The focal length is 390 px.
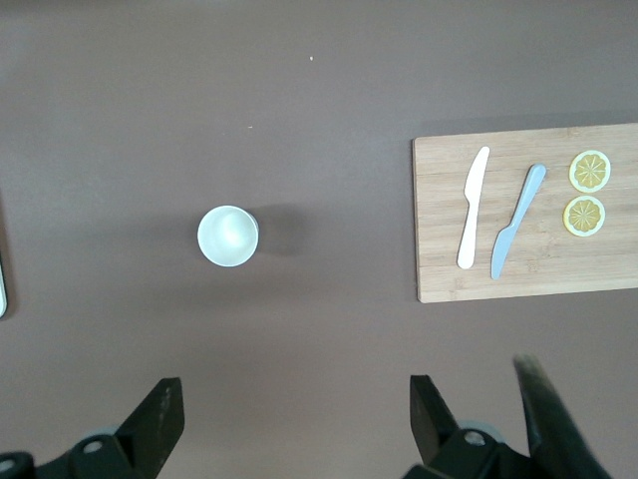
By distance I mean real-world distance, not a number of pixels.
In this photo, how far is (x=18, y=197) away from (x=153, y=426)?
0.593 m

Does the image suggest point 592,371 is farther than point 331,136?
Yes

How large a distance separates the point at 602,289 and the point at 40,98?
0.858m

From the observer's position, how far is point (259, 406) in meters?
0.600

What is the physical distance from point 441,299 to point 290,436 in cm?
31.9

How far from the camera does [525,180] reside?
0.544 m

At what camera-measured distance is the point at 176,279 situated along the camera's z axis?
0.573 metres

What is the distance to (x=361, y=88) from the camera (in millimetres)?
538

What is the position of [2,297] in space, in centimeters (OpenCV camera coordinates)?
(-47.4, 8.4, 56.8)

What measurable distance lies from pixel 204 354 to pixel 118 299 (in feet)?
0.505

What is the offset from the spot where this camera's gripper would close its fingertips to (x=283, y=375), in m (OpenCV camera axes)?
(-0.048, 0.147, 0.430)

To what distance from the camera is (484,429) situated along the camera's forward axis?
1.979 feet

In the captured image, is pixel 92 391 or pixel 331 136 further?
pixel 92 391

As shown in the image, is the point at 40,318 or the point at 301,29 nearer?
the point at 301,29

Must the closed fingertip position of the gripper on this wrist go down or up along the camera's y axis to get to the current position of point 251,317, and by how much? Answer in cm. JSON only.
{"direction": "down", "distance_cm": 5.6}

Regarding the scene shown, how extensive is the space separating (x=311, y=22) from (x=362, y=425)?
1.971 ft

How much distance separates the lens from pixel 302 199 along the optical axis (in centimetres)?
55.8

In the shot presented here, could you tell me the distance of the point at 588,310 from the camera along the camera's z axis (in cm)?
58.0

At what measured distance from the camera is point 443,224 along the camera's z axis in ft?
1.815

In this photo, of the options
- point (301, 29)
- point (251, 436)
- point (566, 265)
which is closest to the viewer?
point (301, 29)

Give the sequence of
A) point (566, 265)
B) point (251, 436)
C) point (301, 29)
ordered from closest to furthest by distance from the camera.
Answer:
1. point (301, 29)
2. point (566, 265)
3. point (251, 436)

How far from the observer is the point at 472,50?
53.2 cm

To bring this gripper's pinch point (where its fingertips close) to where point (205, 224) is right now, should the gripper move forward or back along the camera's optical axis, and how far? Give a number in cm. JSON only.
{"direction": "forward", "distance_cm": 33.5}

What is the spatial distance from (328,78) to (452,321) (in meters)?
0.399

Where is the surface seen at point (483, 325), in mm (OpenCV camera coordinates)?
(247, 129, 583)

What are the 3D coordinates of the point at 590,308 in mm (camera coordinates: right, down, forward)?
(409, 103, 580)

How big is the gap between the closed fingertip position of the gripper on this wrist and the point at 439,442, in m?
0.068
